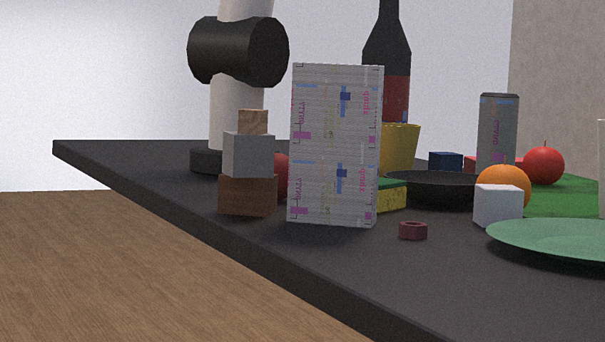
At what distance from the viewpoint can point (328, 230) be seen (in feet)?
3.099

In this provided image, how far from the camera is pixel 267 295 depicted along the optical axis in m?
3.253

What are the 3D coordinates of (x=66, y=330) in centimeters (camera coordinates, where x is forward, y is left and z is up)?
(274.8, 69.0, -46.9)

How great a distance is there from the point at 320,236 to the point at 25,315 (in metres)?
2.190

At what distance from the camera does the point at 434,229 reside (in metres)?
0.974

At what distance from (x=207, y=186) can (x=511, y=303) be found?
0.610m

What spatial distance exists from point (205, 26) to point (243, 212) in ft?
1.384

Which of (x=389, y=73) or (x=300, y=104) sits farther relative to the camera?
(x=389, y=73)

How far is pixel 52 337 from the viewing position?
2682mm

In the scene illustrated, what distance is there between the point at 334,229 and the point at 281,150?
78.4 centimetres

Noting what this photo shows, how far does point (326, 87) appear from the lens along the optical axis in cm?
95.7

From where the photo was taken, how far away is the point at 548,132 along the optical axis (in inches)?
236.81

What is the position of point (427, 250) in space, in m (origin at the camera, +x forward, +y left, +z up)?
(0.865, -0.115, -0.073)

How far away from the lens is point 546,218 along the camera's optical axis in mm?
988

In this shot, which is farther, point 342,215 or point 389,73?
point 389,73

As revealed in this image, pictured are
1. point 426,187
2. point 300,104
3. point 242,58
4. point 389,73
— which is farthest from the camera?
point 389,73

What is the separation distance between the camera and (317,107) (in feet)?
3.154
